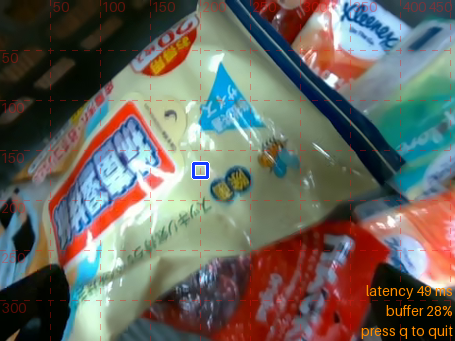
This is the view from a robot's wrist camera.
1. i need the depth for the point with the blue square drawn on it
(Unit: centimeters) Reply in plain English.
The depth of the point with the blue square drawn on it is 13.0 centimeters.
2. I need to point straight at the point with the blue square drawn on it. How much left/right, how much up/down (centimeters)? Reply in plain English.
Relative to where the gripper currently aims, the point with the blue square drawn on it lies 0.7 centimeters left and 1.5 centimeters up.
